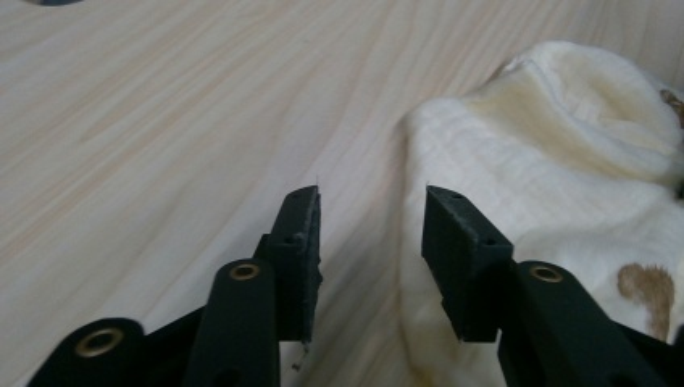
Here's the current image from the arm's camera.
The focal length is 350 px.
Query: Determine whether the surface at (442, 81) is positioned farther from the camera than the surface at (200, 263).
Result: yep
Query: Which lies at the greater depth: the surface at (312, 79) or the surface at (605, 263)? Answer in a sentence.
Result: The farther one is the surface at (312, 79).
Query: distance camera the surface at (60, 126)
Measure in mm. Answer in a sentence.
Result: That's 142 millimeters.
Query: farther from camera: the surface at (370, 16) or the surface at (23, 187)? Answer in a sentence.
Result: I'd go with the surface at (370, 16).
